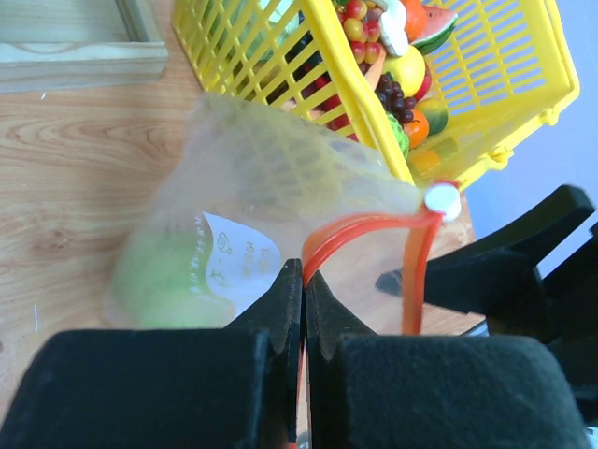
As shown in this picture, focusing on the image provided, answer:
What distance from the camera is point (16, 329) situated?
298 millimetres

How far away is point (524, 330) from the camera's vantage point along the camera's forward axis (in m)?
0.21

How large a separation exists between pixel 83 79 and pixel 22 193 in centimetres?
11.9

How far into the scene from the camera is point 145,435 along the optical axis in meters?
0.03

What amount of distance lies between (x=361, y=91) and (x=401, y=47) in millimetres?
293

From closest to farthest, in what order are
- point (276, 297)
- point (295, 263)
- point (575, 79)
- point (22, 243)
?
point (276, 297)
point (295, 263)
point (22, 243)
point (575, 79)

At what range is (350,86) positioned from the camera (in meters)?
0.23

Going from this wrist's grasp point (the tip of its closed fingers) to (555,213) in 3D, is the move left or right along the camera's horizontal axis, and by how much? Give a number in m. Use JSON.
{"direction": "right", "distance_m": 0.131}

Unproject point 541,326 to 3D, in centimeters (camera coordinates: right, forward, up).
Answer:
(12.7, 19.3, -5.3)

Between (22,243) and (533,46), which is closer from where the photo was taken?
(22,243)

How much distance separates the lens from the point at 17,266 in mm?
305

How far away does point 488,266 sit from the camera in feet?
0.69

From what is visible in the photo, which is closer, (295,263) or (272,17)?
(295,263)

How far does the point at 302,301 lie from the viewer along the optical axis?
0.352 feet

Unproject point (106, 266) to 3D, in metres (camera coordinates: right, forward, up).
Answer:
(-0.188, 0.344, -0.036)

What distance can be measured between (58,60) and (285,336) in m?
0.34

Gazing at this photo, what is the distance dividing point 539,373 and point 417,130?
1.742 ft

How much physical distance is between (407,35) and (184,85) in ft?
1.01

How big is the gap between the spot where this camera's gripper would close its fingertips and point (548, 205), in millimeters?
143

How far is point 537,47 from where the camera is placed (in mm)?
494

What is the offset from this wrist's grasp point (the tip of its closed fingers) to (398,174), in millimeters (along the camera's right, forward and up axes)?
(62, 91, 54)

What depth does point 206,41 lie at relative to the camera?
0.37m

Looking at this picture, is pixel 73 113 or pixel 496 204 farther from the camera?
pixel 496 204

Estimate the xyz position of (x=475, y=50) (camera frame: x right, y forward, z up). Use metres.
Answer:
(0.261, 0.554, 0.271)

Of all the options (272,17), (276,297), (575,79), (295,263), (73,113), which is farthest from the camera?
(575,79)

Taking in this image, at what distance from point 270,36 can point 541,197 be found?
2.047 ft

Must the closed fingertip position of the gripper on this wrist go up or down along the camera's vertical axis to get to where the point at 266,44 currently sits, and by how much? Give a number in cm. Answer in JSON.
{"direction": "up", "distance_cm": 16.8}
